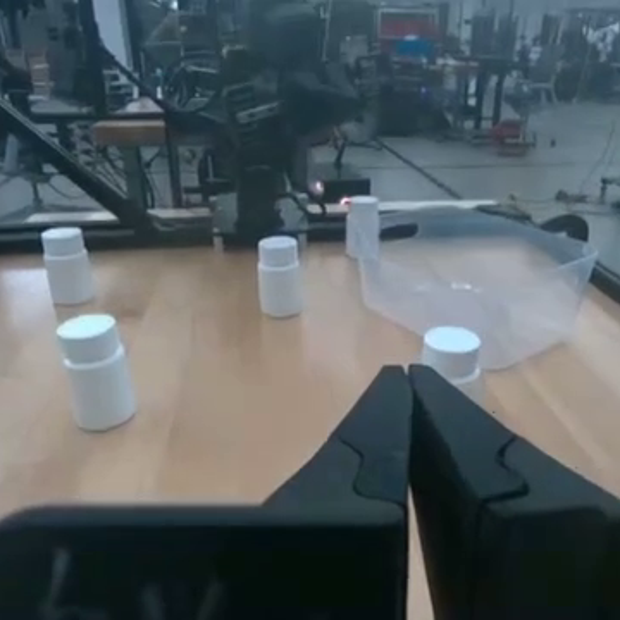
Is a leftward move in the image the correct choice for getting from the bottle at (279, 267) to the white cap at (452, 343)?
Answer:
no
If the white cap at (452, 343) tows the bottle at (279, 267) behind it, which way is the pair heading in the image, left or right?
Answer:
right
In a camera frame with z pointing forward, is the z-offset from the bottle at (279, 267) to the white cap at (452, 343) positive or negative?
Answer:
negative
